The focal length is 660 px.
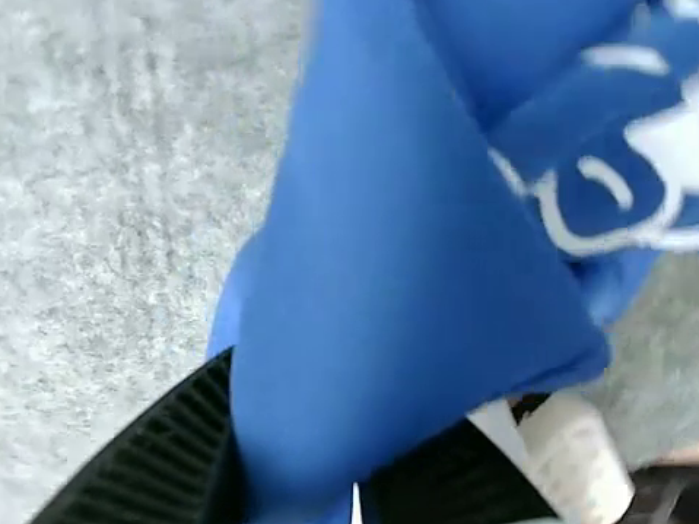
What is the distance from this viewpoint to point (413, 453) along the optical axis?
9.7cm

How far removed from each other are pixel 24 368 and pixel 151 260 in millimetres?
56

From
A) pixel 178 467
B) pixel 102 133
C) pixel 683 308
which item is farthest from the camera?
pixel 683 308

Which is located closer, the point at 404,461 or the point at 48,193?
the point at 404,461

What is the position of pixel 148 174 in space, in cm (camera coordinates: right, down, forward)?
(-5.0, -2.2, 16.3)

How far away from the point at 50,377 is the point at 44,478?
0.047m

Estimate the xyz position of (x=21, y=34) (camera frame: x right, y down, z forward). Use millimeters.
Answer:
(-71, -49, 141)

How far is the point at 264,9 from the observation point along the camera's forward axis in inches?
5.61

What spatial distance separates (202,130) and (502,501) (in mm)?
109

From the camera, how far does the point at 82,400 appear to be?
204 mm

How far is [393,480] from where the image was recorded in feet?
0.302

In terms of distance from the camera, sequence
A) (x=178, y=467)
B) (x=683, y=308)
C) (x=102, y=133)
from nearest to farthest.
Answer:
(x=178, y=467)
(x=102, y=133)
(x=683, y=308)

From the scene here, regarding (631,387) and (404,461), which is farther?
(631,387)

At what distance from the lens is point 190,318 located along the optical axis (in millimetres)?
190

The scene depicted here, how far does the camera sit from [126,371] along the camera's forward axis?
0.199m

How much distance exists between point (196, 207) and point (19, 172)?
4.3cm

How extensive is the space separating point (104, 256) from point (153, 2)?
6.9cm

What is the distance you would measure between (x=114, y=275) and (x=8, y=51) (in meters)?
0.062

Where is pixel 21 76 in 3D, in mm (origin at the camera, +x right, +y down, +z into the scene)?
(-73, -41, 146)

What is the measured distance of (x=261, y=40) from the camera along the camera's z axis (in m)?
0.146

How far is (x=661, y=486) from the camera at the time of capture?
0.258 metres

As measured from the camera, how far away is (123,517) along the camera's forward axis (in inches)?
3.26

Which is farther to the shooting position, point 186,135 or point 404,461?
point 186,135
